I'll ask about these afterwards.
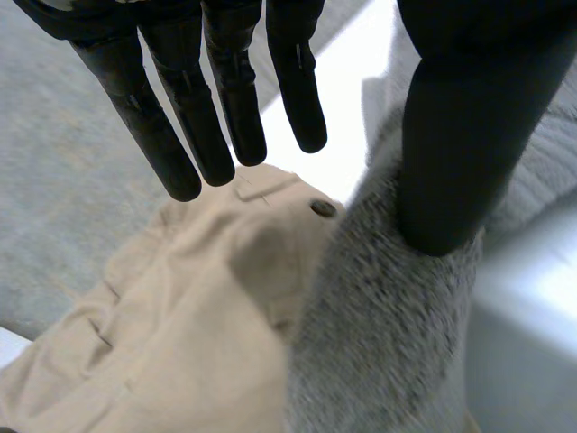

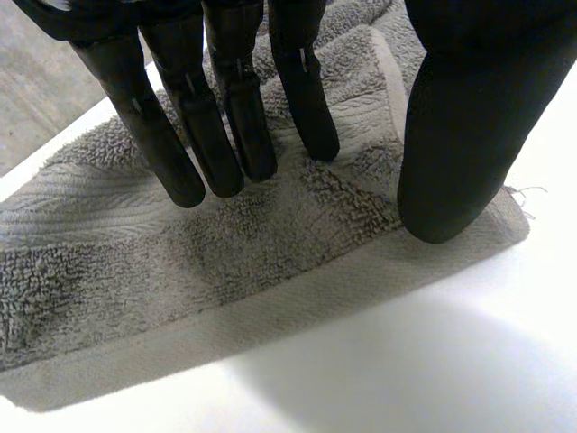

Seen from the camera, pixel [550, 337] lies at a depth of 106 millimetres.
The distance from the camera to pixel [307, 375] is 117 millimetres.
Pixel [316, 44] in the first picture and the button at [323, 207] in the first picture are 486 millimetres apart.
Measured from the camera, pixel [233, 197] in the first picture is 289 millimetres away.
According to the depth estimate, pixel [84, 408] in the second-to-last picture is 228 millimetres from the camera.
